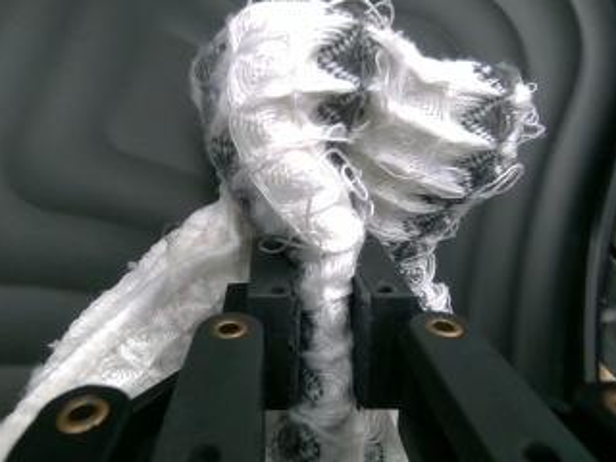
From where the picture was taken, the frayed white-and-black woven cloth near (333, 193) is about 8.6 cm away.
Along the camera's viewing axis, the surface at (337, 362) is 8.5 cm out.
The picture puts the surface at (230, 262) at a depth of 10.1 cm.
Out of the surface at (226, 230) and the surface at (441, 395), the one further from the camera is the surface at (226, 230).
